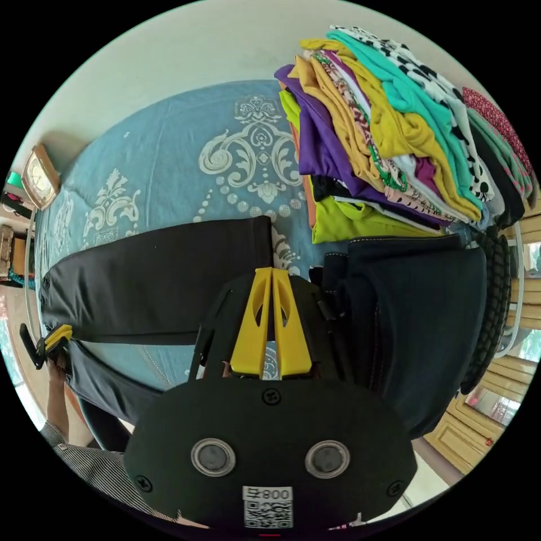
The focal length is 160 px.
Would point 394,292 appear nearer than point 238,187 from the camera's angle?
Yes

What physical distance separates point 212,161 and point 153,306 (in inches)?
11.39

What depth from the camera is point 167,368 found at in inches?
9.43

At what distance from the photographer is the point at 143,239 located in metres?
0.237

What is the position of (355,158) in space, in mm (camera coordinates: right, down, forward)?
(82, -117, 119)

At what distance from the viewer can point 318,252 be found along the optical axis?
0.249 meters

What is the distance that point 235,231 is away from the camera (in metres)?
0.244

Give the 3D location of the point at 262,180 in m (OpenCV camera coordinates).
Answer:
(-0.019, -0.164, 0.245)

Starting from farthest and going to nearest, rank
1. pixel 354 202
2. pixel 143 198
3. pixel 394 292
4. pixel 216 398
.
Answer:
pixel 143 198 → pixel 354 202 → pixel 394 292 → pixel 216 398

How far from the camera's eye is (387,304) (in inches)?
3.32

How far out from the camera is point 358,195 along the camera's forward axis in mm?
149

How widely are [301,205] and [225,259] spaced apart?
0.504ft

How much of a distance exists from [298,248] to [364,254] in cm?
13.9

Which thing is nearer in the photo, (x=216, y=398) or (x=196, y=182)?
(x=216, y=398)

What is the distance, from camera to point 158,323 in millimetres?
232

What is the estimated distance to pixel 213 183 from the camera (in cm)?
24.3

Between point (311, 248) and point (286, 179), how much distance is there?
13.1cm

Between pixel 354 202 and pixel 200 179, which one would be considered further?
pixel 200 179

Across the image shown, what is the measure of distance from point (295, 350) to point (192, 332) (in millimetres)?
234

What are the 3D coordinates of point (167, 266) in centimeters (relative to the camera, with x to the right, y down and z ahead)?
(-18.2, -1.4, 23.6)

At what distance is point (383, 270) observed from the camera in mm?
95

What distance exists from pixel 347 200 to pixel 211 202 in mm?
215

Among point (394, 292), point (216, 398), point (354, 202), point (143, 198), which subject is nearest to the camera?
point (216, 398)
